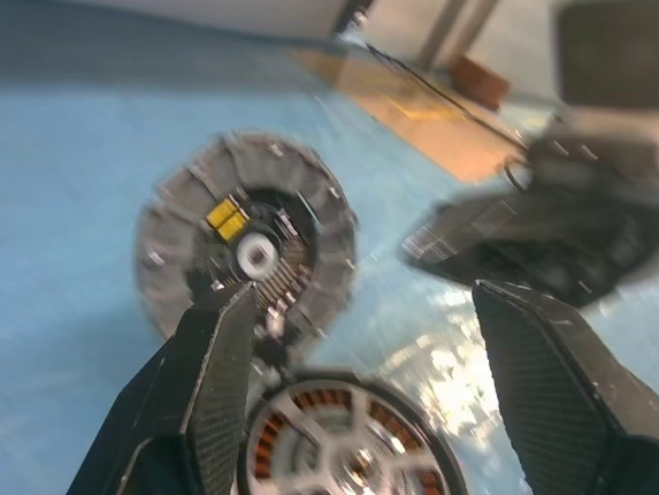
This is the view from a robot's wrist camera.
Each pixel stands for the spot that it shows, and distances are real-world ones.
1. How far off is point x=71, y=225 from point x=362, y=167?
About 30.1 centimeters.
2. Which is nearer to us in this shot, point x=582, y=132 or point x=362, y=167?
Point x=582, y=132.
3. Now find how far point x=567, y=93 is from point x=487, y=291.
About 10.9 centimeters.
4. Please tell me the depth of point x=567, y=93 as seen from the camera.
About 17.0 centimeters.
